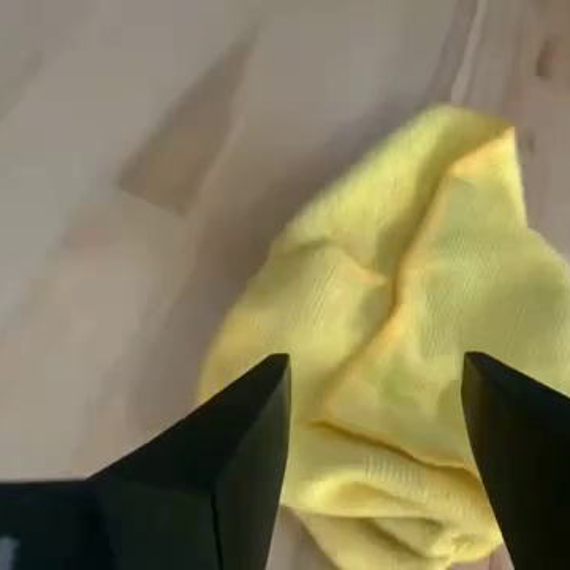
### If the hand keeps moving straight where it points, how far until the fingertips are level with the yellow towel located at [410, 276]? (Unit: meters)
That'd be 0.096m.

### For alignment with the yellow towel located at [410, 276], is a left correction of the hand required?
No.

